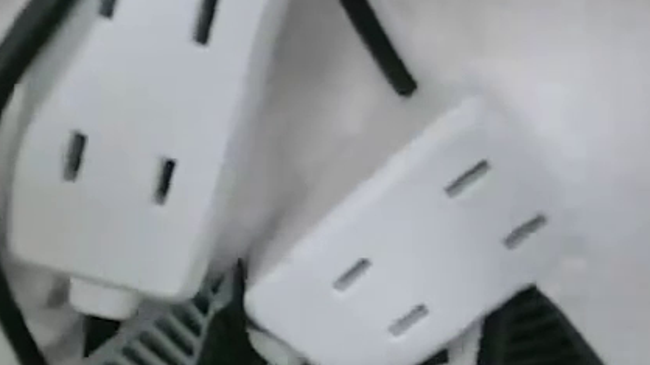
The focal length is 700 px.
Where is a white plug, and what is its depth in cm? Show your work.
Location: (420, 235)
Edges: (286, 348), (527, 147)
Size in the image = sqrt((527 - 286)^2 + (348 - 147)^2) = 314 px
Real size ≈ 4.7 cm
Depth = focal length * real size / size in the image = 700 * 4.7 / 314 = 10.5 cm
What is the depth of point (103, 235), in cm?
9.4
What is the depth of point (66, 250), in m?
0.094
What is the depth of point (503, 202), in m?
0.098
